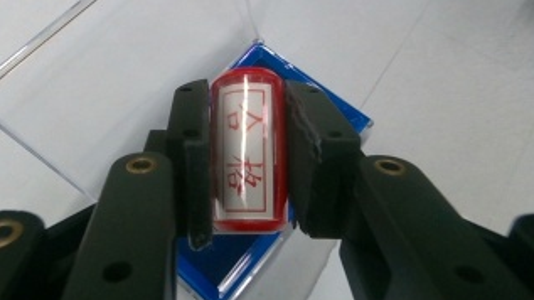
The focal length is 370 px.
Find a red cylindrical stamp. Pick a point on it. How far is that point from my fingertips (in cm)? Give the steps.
Where the fingertips would meet: pixel (236, 130), depth ≈ 10.8 cm
Red cylindrical stamp: pixel (248, 90), depth ≈ 10.6 cm
Ahead = object depth − fingertip depth = 10.6 − 10.8 = -0.2 cm
Right of the fingertips ≈ 0.3 cm
Down from the fingertips ≈ -1.2 cm
Distance = √(ahead² + right² + down²) = √((-0.2)² + 0.3² + (-1.2)²) = 1.3 cm
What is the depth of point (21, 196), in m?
0.210
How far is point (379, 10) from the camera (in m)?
0.254
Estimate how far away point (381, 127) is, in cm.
22.2
